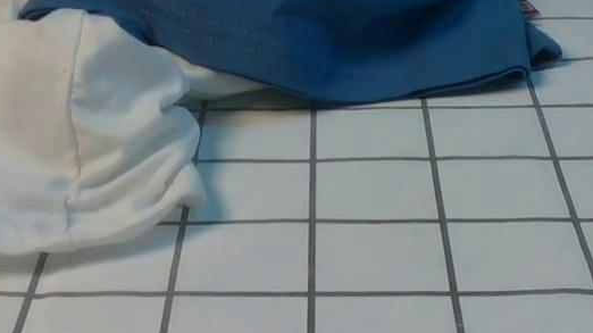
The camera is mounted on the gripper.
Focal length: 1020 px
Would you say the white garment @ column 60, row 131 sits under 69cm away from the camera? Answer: Yes.
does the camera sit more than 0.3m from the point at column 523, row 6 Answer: Yes.
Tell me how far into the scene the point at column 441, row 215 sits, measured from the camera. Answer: About 38.9cm.
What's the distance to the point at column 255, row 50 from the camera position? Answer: About 43.5cm.
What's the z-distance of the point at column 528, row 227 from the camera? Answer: About 38.0cm.
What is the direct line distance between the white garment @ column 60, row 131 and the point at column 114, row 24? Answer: About 4.8cm.
